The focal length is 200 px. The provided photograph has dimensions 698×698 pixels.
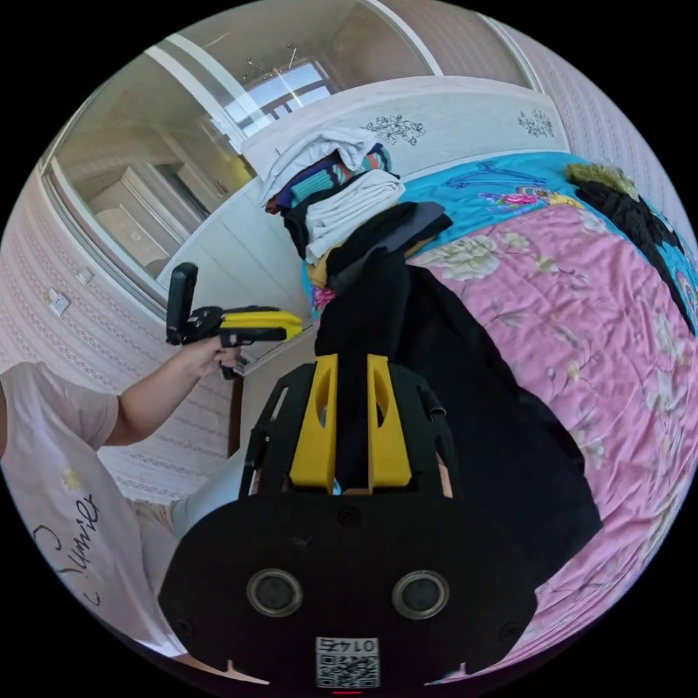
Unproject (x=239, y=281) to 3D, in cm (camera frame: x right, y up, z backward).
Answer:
(-69.7, 48.1, -114.4)

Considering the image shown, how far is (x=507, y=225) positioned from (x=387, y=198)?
0.350 m

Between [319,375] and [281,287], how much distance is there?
52.27 inches

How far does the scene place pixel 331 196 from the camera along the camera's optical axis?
454 mm

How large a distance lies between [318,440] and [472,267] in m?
0.467

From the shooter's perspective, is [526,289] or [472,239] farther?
[472,239]

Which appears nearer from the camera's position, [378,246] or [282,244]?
[378,246]

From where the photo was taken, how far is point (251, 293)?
48.44 inches

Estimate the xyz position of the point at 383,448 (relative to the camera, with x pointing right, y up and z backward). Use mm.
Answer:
(12, -32, -67)

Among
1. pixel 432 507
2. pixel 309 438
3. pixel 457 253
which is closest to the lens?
pixel 432 507

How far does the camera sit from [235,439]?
134.0 cm

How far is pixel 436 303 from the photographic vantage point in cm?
29.5

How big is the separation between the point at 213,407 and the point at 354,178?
5.204ft

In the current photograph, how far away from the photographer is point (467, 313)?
27.5 centimetres

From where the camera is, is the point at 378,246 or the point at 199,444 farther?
the point at 199,444

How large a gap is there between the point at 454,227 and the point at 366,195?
0.884 feet

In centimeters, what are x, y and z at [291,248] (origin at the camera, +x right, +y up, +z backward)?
(-34.4, 65.2, -109.5)

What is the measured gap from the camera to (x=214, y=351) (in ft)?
0.841

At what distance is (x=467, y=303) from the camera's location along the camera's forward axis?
32.8cm

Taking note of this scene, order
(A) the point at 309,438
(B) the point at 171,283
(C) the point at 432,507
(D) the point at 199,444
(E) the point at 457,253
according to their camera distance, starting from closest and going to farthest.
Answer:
(C) the point at 432,507
(A) the point at 309,438
(B) the point at 171,283
(E) the point at 457,253
(D) the point at 199,444

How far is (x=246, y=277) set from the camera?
114.0 cm

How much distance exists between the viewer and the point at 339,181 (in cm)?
44.3

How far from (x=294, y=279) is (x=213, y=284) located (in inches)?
21.24
